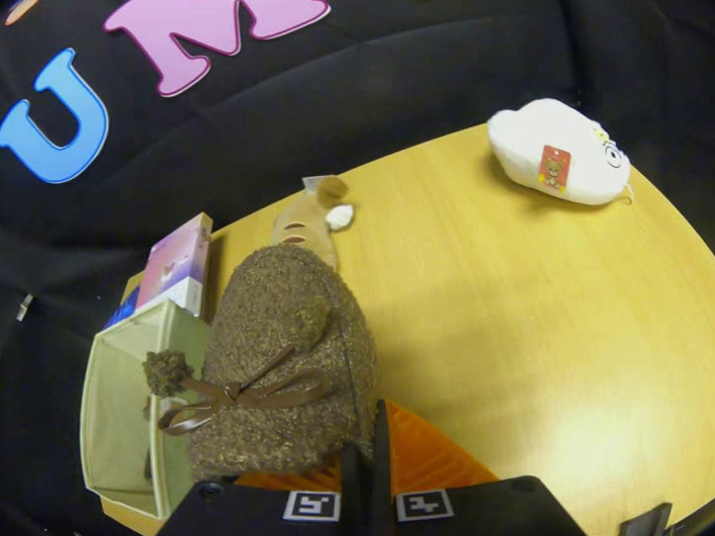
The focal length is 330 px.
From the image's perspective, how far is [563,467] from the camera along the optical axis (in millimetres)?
199

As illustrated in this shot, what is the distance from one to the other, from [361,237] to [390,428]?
40.0 centimetres

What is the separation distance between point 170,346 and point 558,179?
17.59 inches

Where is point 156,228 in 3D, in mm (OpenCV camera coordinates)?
(-511, -117, 726)

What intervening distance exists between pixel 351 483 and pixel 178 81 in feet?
2.288

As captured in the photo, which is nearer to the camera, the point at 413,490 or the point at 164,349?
the point at 413,490

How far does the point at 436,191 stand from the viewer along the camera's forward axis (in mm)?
481

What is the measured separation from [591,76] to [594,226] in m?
0.599

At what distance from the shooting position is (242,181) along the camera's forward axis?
0.673 meters

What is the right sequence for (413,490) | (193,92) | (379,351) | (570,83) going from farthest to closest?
(570,83), (193,92), (379,351), (413,490)

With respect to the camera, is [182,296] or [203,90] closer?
[182,296]

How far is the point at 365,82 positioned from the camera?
547mm

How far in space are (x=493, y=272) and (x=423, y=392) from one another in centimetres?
17.5

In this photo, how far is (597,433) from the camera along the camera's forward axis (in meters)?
0.203

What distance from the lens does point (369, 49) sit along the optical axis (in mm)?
494

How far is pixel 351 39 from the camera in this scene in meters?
0.473

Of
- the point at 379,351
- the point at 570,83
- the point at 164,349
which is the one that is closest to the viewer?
the point at 164,349

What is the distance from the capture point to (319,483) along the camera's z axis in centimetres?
7.7

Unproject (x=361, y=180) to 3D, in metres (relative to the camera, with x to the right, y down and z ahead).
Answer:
(0.006, -0.181, 0.581)

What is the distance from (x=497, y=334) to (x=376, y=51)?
59.0 centimetres

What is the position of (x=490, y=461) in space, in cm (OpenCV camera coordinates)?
(12.1, 20.4, 23.7)

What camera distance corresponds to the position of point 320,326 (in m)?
0.132

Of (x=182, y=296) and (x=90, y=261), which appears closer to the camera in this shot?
(x=182, y=296)
